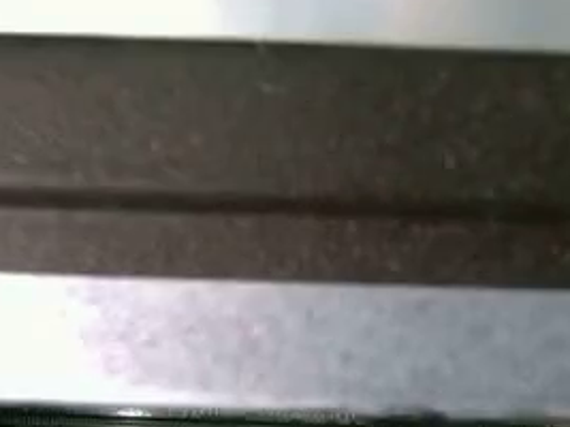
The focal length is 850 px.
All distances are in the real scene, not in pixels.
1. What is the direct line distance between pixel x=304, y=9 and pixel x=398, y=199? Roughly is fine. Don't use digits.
Eight inches.
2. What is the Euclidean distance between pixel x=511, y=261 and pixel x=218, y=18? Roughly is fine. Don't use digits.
Eight inches.
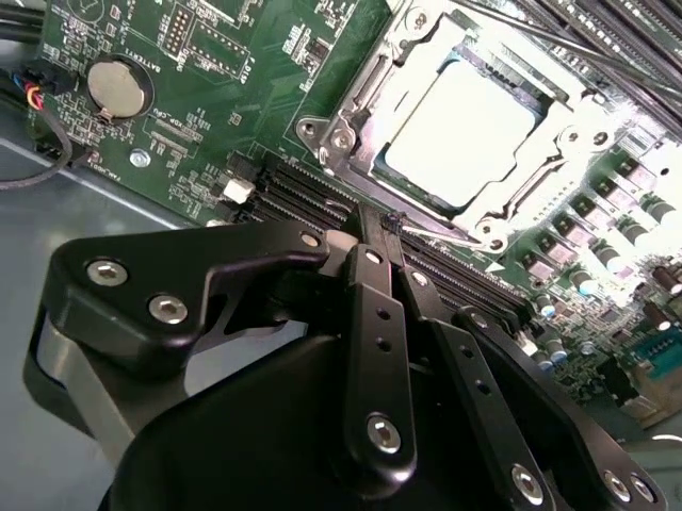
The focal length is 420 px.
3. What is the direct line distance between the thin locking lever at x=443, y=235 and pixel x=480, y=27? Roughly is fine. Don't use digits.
Three inches.
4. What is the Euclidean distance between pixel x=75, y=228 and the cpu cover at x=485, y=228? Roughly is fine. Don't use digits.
Six inches.
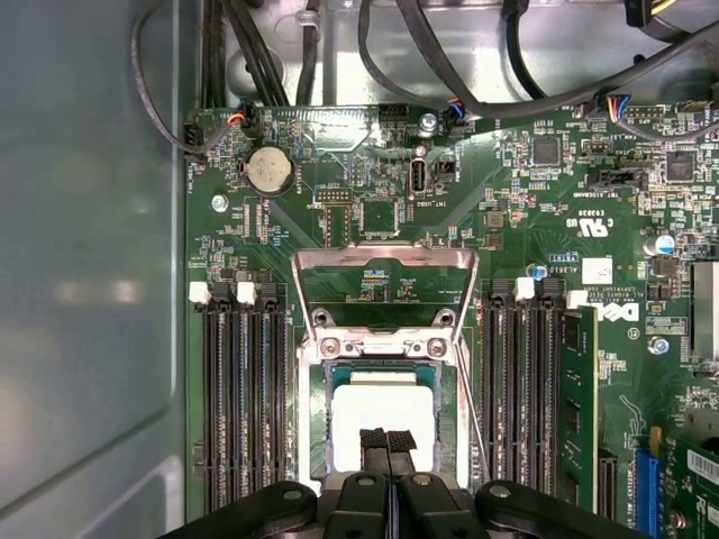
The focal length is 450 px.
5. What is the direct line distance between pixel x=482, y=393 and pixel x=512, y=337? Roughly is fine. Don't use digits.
One inch.
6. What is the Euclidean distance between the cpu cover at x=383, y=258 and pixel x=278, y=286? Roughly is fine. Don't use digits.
Two inches.
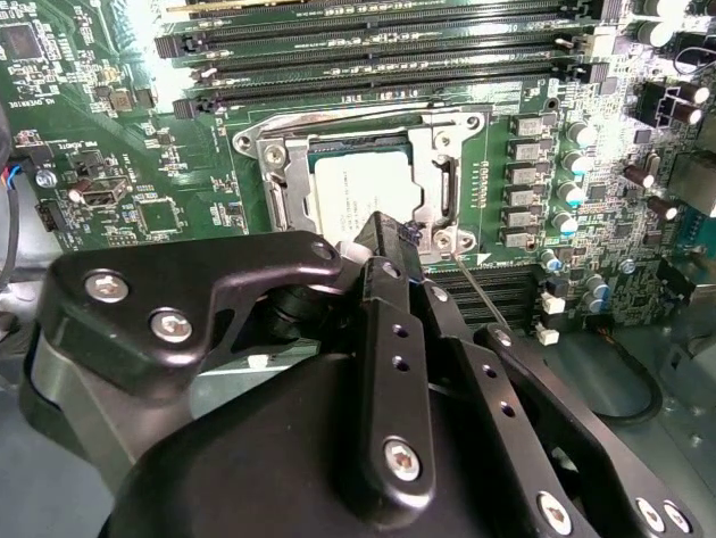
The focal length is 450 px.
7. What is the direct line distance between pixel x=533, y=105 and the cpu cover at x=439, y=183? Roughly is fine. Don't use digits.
Two inches.
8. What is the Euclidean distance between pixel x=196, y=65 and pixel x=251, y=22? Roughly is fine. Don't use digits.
One inch.
